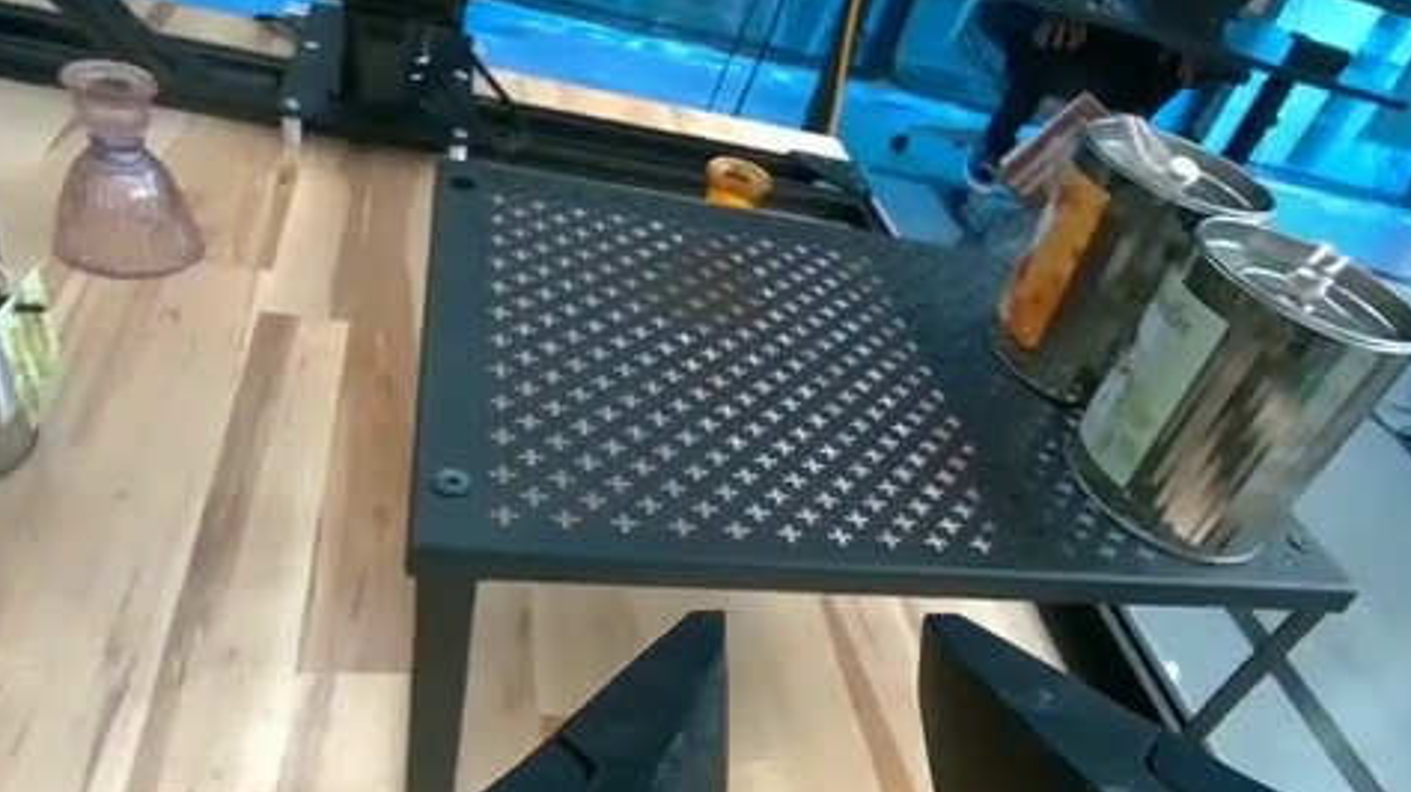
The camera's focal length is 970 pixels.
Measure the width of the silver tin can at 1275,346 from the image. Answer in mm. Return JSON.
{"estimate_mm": 69}
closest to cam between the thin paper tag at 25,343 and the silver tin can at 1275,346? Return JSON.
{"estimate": "silver tin can"}
